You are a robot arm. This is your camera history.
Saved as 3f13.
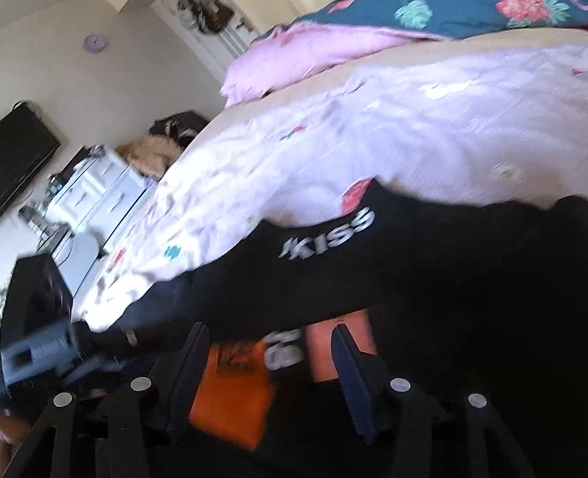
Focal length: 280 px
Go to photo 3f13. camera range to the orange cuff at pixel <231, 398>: 18.1 centimetres
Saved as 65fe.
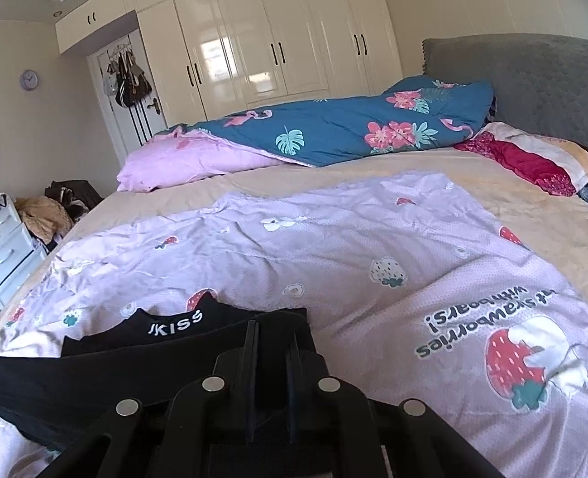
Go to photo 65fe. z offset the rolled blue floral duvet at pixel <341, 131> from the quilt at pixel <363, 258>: 49.9 centimetres
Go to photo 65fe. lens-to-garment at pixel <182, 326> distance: 37.5 centimetres
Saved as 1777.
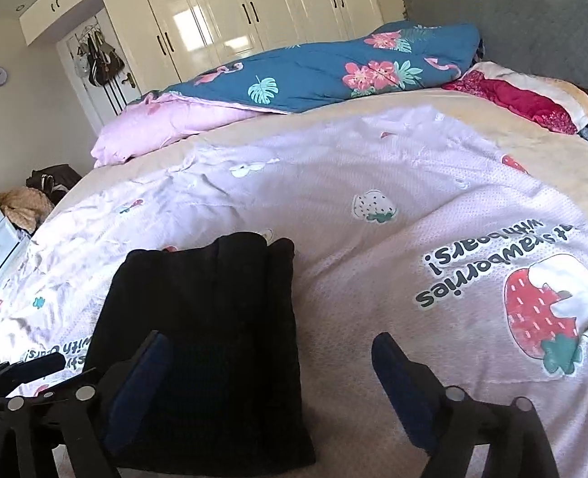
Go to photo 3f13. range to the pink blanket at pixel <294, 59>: 90.8 centimetres
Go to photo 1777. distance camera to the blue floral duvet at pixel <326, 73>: 81.7 centimetres
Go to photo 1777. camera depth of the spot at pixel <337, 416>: 16.1 centimetres
